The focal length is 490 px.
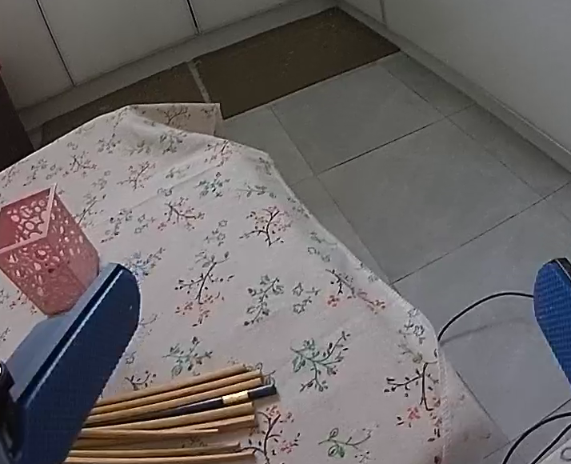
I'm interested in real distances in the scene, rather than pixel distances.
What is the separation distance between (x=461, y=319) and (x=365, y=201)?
11.41 inches

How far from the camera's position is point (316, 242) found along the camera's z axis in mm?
474

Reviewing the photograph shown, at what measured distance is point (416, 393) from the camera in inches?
13.17

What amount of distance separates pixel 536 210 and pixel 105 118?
696 millimetres

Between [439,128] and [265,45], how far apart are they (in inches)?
26.30

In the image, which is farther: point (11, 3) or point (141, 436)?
point (11, 3)

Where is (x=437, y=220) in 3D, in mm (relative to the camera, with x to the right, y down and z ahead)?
(246, -15, 776)

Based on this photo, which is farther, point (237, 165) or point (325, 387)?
point (237, 165)

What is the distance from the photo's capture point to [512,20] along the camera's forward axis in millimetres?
647

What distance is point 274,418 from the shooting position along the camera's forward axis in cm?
35.1

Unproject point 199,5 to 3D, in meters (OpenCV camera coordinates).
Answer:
(-0.257, -0.630, 1.279)

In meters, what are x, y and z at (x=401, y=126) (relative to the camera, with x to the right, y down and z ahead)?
(0.234, -0.210, 0.959)

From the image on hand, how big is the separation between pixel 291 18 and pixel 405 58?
44.9 cm

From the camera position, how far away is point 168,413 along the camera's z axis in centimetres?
37.0

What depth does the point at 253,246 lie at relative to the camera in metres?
0.475

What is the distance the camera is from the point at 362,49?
1221mm

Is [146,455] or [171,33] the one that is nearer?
[146,455]

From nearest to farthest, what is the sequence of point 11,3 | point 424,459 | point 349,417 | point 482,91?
point 424,459 → point 349,417 → point 482,91 → point 11,3

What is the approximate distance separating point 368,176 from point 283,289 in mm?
506

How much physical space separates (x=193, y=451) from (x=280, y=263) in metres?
0.188

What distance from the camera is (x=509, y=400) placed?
0.547m

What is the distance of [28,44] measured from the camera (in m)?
1.174

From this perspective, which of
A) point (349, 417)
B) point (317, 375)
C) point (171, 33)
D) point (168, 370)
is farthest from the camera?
point (171, 33)
